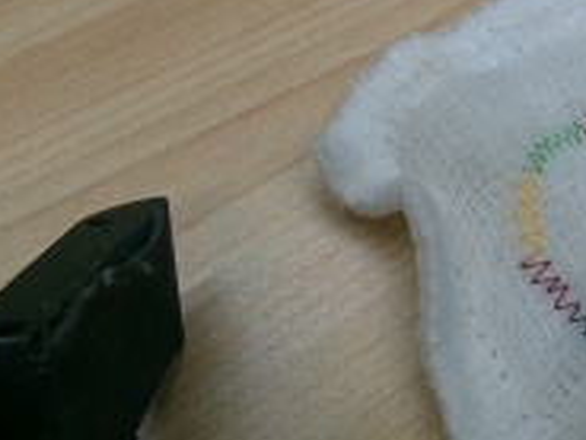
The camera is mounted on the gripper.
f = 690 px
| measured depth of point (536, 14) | 12.6 centimeters |
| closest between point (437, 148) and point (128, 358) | point (128, 358) |
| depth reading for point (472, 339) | 9.2 centimeters |
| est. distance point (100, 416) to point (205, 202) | 4.7 centimeters |
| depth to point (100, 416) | 7.2 centimeters |
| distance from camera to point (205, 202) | 11.4 centimeters |
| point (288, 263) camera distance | 10.7 centimeters |
